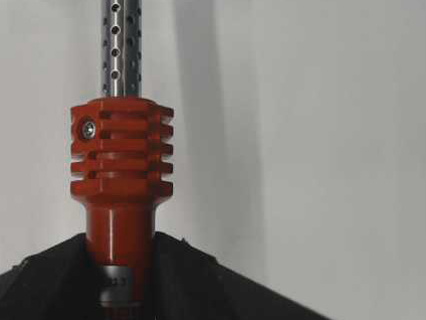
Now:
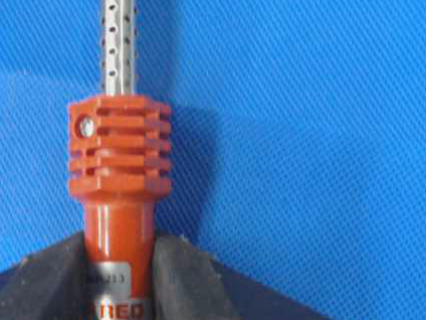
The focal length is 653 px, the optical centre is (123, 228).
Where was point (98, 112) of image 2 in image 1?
moved
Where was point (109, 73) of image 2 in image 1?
moved
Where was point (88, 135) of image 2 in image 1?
moved
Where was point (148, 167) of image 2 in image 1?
moved
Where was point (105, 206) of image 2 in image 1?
moved
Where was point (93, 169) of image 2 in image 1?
moved
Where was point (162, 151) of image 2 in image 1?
moved
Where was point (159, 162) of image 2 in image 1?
moved
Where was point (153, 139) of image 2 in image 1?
moved
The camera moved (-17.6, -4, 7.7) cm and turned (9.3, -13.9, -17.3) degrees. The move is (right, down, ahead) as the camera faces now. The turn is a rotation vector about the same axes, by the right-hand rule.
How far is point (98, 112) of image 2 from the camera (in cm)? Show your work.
Same point in image 1: it moved, so can't triangulate
Depth by eye ≈ 14.5 cm
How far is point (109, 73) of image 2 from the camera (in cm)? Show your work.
Same point in image 1: it moved, so can't triangulate
Depth by eye ≈ 15.3 cm
